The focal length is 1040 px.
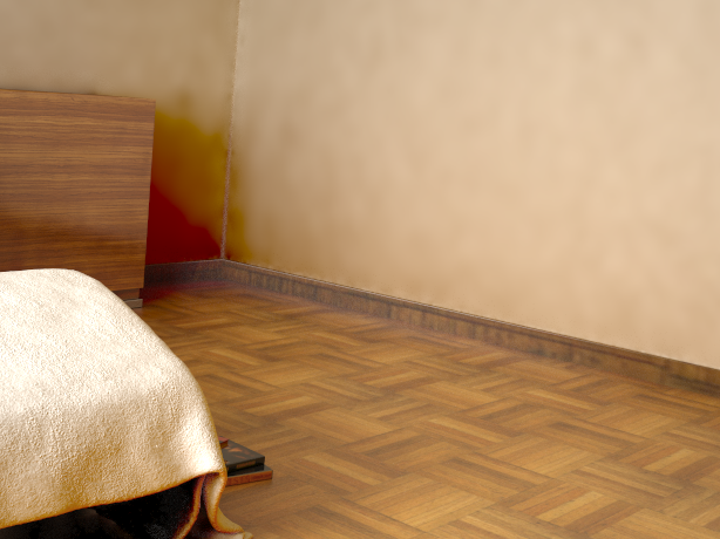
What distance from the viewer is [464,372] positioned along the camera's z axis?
149 inches

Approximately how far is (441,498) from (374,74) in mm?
2492

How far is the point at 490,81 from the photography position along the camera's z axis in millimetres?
4189

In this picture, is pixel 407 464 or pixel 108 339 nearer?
pixel 108 339

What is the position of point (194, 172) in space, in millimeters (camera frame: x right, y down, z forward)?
(-826, -484, 5198)

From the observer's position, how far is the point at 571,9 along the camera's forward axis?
390 centimetres

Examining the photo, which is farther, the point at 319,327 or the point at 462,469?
the point at 319,327

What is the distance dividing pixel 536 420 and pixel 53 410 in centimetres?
174

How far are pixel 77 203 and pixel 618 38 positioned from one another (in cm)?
224

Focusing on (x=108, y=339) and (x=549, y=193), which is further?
(x=549, y=193)

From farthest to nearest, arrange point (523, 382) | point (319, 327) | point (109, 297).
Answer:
point (319, 327) > point (523, 382) > point (109, 297)

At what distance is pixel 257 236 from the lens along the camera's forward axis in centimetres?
523

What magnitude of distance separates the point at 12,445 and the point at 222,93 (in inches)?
142

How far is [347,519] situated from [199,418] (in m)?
0.51

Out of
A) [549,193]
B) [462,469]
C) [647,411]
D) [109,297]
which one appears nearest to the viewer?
[109,297]

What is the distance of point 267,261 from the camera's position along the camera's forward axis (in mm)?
5191

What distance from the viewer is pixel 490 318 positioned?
429 centimetres

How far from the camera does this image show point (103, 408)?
78.1 inches

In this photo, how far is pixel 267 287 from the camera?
17.0ft

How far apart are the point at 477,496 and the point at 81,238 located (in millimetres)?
2301

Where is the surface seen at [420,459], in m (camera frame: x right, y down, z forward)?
(0.16, 0.50, 2.85)

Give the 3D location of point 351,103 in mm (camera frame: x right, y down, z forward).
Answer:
(-42, -762, 4736)

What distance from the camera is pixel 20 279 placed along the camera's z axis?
2268 mm
